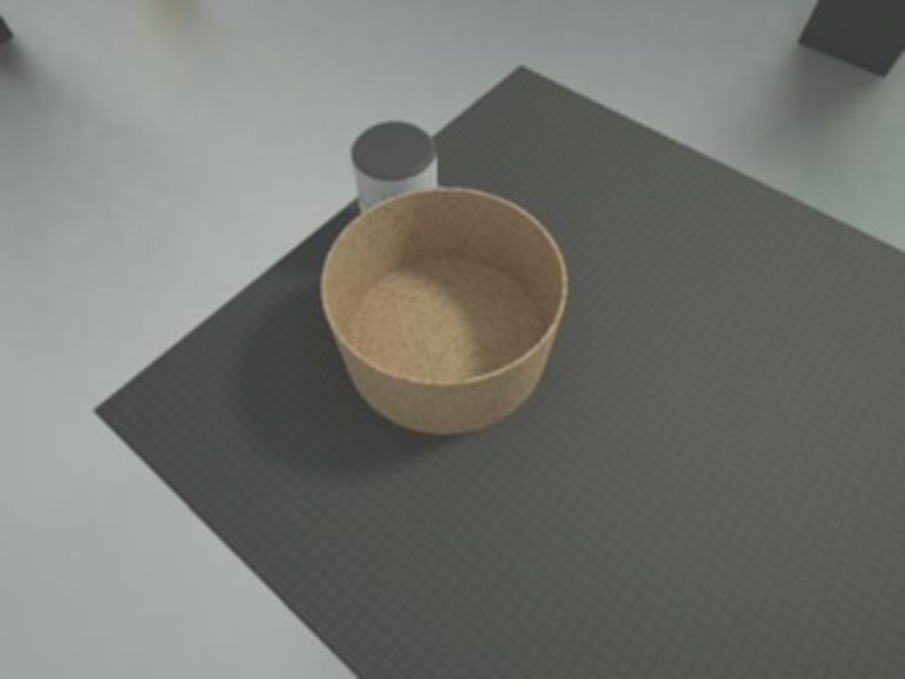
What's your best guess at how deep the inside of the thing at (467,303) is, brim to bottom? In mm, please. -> 88
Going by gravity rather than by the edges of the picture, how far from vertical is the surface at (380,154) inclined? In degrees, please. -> 90
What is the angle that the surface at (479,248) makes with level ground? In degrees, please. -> 87
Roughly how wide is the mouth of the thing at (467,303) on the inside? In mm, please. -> 184
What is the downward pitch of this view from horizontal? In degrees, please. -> 58
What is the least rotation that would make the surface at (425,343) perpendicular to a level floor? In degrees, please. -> 90
